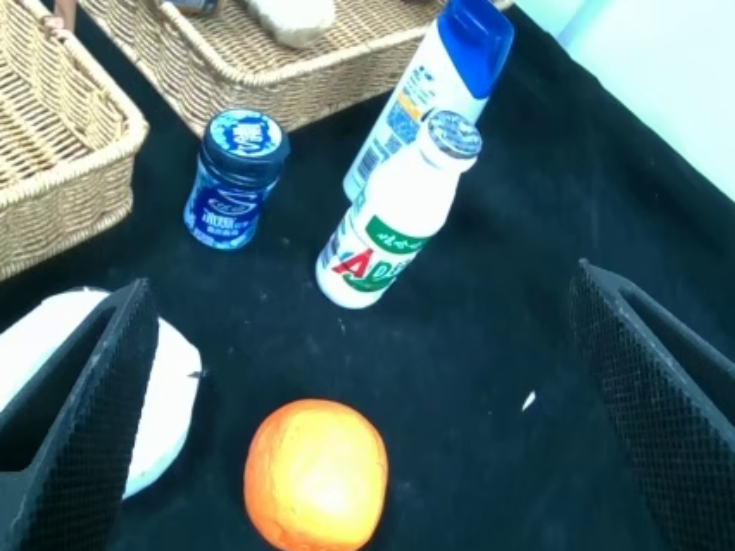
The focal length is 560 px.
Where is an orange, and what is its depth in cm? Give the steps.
Position in the image: (320, 479)
Opposite edges: (246, 468), (387, 489)
Span in pixels = sqrt((387 - 246)^2 + (489 - 468)^2) = 143 px
Physical span ≈ 6.8 cm
Distance from the camera = focal length * physical span / span in pixels = 560 * 6.8 / 143 = 26.6 cm
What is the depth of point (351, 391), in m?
0.35
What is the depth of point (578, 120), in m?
0.63
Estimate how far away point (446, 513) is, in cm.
33.3
